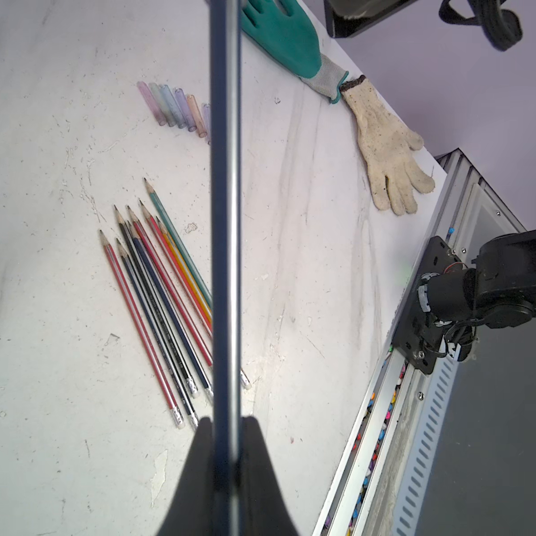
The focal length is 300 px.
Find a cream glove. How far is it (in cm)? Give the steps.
Pixel: (388, 142)
Edges: (372, 85), (411, 213)
Span in pixels = √((411 − 372)² + (213 − 85)²) = 134 px
True span ≈ 20.4 cm
Depth = focal length × true span / span in pixels = 300 × 20.4 / 134 = 45.7 cm
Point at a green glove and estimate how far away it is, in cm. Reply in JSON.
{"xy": [284, 34], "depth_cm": 42.8}
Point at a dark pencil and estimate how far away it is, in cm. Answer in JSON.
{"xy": [123, 253], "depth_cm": 28.7}
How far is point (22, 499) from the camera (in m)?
0.22
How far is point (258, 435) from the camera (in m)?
0.08
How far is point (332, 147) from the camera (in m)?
0.44
